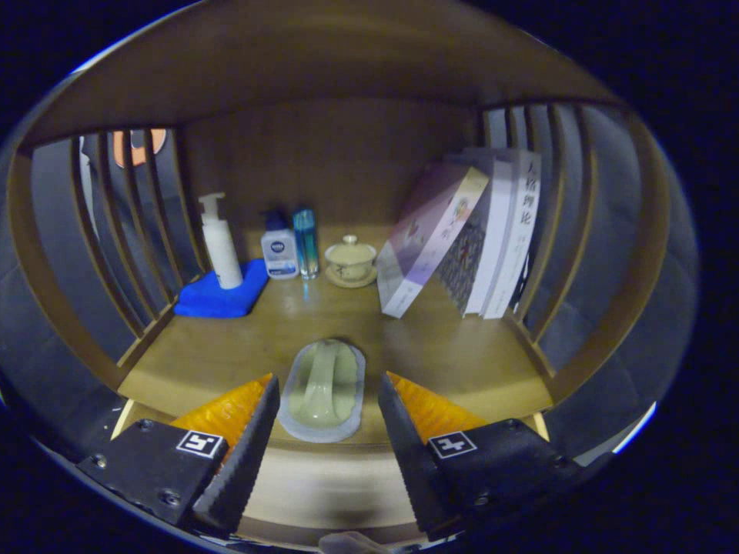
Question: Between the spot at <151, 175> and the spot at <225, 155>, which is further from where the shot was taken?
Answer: spot at <225, 155>

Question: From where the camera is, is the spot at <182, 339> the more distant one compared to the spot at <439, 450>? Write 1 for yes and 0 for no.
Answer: 1

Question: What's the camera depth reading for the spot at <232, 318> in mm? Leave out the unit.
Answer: 317

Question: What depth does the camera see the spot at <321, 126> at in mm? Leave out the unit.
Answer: 311

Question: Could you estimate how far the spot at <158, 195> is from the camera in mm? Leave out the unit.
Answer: 255

